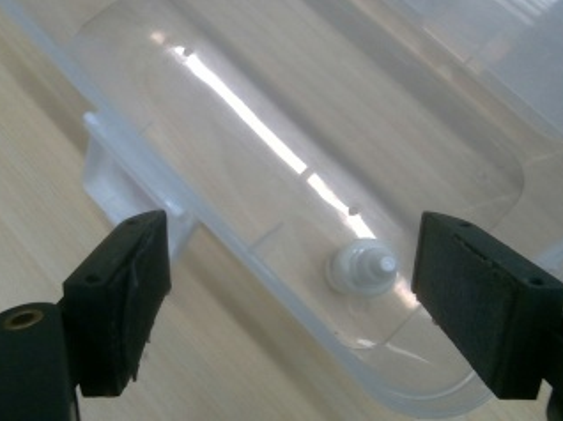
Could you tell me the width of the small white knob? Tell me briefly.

1.8 inches

